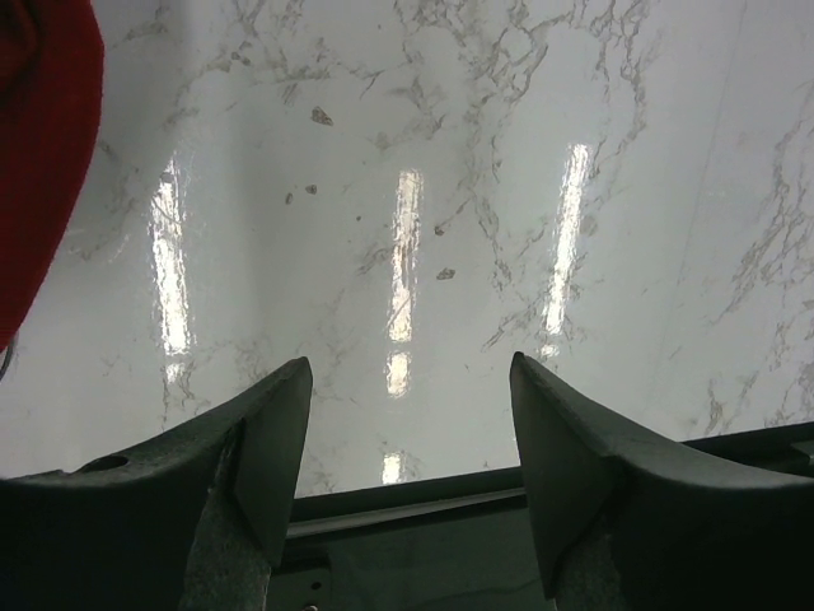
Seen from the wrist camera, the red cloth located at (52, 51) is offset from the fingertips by 3 inches to the left.
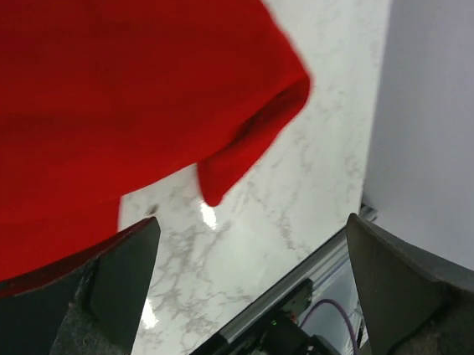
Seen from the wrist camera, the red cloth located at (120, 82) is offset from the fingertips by 3 inches to the left.
